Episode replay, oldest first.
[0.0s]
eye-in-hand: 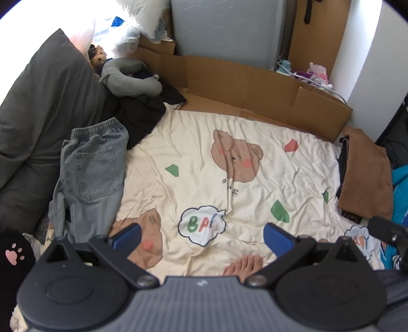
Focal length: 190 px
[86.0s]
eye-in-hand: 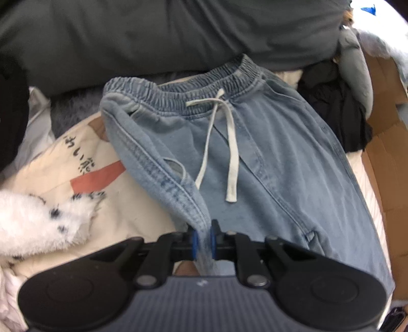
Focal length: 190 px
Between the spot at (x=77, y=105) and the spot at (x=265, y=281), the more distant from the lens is the spot at (x=77, y=105).
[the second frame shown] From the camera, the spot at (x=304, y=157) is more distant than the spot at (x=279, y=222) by 67 mm.
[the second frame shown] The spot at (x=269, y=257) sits 81 mm from the camera.
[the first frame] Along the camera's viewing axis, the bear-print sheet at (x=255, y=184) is 590 mm out.
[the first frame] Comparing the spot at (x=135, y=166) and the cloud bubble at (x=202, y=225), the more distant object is the spot at (x=135, y=166).
